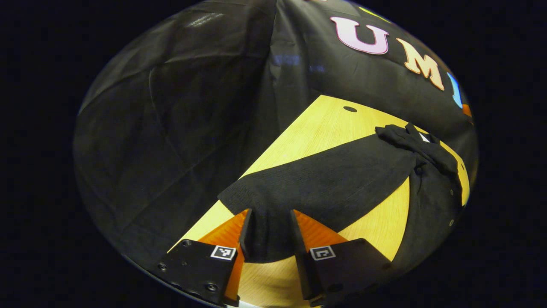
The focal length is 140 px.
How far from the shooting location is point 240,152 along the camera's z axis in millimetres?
605

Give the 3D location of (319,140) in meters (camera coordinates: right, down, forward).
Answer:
(0.089, -0.035, 0.252)

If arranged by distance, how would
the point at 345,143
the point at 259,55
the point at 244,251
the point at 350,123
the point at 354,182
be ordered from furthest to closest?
the point at 259,55 → the point at 350,123 → the point at 345,143 → the point at 354,182 → the point at 244,251

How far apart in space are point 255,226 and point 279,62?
81.0 centimetres

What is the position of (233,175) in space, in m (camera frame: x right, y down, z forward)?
(-0.182, 0.103, 0.593)

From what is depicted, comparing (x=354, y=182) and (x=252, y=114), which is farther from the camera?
(x=252, y=114)

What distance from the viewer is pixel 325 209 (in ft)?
0.438

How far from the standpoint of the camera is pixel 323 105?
1.365 feet

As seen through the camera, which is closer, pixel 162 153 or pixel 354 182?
pixel 354 182

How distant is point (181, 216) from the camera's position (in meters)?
0.340

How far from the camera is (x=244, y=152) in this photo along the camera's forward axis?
63.4 centimetres

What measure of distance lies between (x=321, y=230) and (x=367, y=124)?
364 millimetres

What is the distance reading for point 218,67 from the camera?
0.310 meters

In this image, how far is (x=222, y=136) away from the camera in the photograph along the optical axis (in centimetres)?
45.7

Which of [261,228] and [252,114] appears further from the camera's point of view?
[252,114]

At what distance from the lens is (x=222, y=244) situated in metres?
0.067

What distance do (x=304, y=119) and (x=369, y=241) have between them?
1.032 ft

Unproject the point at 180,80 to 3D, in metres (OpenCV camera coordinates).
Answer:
(-0.232, -0.214, 0.226)

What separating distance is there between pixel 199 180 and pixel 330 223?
42.0 cm

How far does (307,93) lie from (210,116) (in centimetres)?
54.5

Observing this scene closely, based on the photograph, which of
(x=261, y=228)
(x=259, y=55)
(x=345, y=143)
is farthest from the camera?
(x=259, y=55)

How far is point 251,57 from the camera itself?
1.411ft
